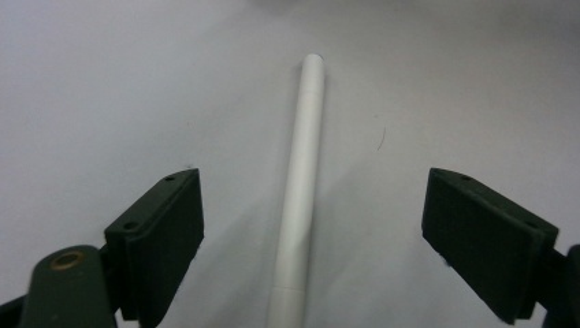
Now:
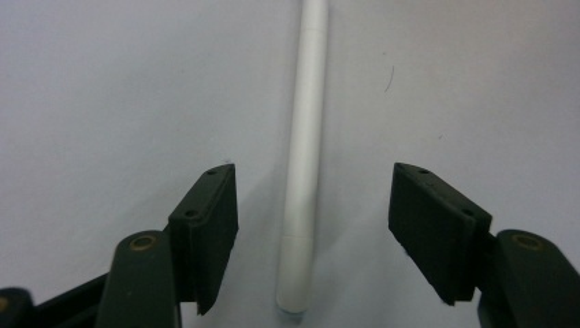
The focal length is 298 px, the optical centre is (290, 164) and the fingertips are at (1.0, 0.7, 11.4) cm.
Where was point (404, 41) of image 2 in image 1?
[394, 106]
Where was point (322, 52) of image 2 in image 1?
[317, 112]
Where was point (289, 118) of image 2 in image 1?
[284, 170]
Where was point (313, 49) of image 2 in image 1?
[310, 110]
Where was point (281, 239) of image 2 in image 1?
[270, 292]
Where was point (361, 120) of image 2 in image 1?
[356, 175]
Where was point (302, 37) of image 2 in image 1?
[300, 99]
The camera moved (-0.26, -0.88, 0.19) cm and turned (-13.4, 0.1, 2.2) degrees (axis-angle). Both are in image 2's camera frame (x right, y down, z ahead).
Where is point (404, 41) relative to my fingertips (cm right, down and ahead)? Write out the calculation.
Same point in image 1: (394, 106)
Lens distortion: small
With the camera's turn undone = (394, 106) rotated by (13.4, -0.1, -2.2) degrees = (398, 24)
Disparity in y = 24 - 41 = -17 px
Pixels from centre = 24 - 164 = -140 px
Depth = (focal length · move down - pixels from centre · move ahead) / disparity = (298 · (-0.88) - (-140) · 0.19) / (-17) = (-262.24 - (-26.6)) / (-17) = -235.64 / (-17) = 13.9 cm
Right of the camera = (x - centre x) · depth / focal length = (404 - 290) · 13.9 / 298 = 5.3 cm
Down from the camera = (y - centre y) · depth / focal length = (41 - 164) · 13.9 / 298 = -5.7 cm
From the fingertips = (right, down, depth) - fingertips = (5.3, -5.7, 13.9) - (1.0, 0.7, 11.4) = (4.3, -6.4, 2.5) cm
Between the fingers? no
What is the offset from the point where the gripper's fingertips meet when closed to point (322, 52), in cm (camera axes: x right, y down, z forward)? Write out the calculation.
Same point in image 1: (317, 112)
Lens distortion: small
With the camera's turn undone = (317, 112) rotated by (13.4, -0.1, -2.2) degrees = (315, 35)
Disparity in y = 35 - 52 = -17 px
Pixels from centre = 35 - 164 = -129 px
Depth = (focal length · move down - pixels from centre · move ahead) / disparity = (298 · (-0.88) - (-129) · 0.19) / (-17) = (-262.24 - (-24.51)) / (-17) = -237.73 / (-17) = 14.0 cm
Right of the camera = (x - centre x) · depth / focal length = (322 - 290) · 14.0 / 298 = 1.5 cm
Down from the camera = (y - centre y) · depth / focal length = (52 - 164) · 14.0 / 298 = -5.3 cm
From the fingertips = (right, down, depth) - fingertips = (1.5, -5.3, 14.0) - (1.0, 0.7, 11.4) = (0.5, -6.0, 2.6) cm
Between the fingers? no
